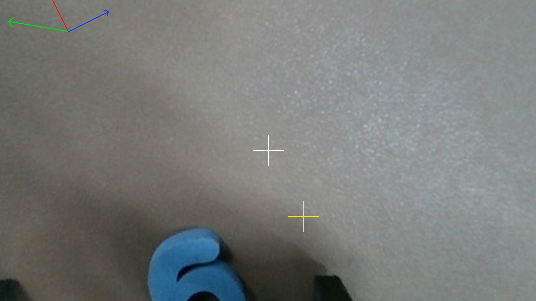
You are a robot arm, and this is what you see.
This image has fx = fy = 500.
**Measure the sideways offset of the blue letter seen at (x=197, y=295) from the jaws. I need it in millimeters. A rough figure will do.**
Approximately 10 mm to the right.

